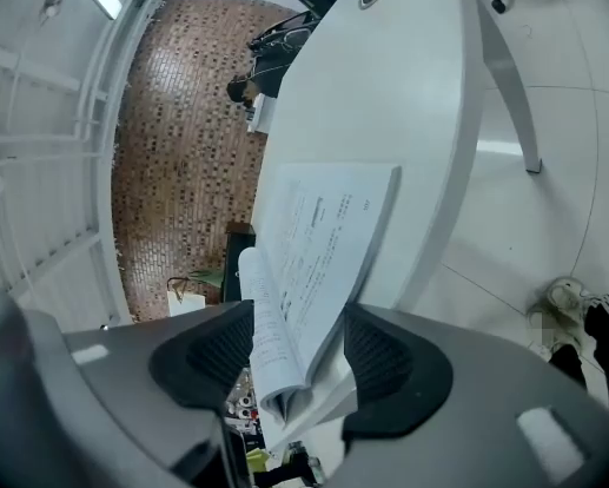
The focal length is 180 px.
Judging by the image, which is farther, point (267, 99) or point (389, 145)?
point (267, 99)

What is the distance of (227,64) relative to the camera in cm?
124.4

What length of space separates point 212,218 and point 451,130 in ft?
7.498

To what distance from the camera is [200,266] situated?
2218 millimetres

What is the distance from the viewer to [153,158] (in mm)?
1447

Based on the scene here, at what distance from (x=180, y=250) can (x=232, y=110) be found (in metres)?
1.831

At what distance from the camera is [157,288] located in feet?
6.946

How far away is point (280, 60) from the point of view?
0.633m

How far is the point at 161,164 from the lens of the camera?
151.1cm

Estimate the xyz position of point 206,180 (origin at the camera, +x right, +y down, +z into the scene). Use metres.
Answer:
(-1.123, -0.696, 1.778)

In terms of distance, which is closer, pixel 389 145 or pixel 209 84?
pixel 389 145

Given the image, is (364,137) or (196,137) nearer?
(364,137)

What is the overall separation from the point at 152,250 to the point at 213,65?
7.759 ft

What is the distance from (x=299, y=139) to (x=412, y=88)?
0.194 metres

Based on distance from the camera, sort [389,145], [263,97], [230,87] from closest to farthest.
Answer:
[389,145]
[230,87]
[263,97]

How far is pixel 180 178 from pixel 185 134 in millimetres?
494

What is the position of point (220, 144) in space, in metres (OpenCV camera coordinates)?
(-0.932, -1.082, 1.650)

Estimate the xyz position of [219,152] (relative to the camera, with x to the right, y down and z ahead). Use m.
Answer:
(-0.952, -0.998, 1.687)

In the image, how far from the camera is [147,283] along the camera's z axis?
6.684 ft

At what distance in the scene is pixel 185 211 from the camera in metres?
1.841

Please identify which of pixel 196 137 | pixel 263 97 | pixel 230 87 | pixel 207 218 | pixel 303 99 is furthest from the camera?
pixel 207 218

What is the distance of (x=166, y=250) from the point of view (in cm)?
195.3

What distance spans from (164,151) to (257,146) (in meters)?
1.073
